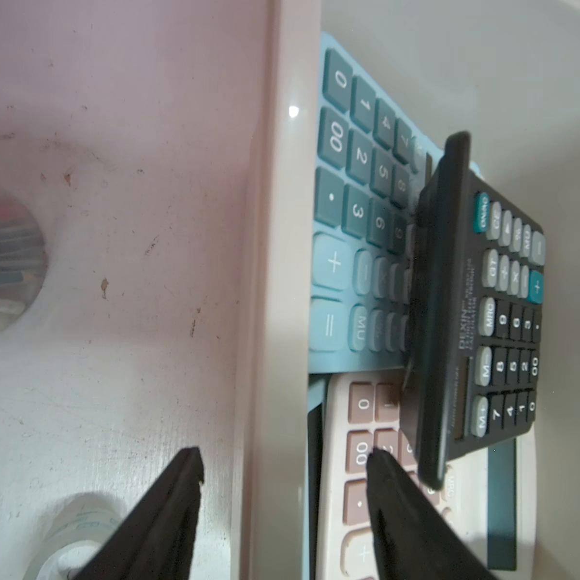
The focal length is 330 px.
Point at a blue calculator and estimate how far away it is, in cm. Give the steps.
Location: (378, 158)
Edges: (370, 369), (381, 88)
Apparent span = √((381 − 370)² + (369 − 88)²) = 281 px
Physical span ≈ 11.4 cm
Distance from the camera = focal length × physical span ÷ apparent span = 330 × 11.4 ÷ 281 = 13.4 cm
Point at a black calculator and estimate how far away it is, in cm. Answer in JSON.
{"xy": [468, 407], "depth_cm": 14.1}
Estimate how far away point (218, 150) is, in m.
0.219
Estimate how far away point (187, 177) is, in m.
0.212
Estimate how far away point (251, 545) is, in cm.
7.3
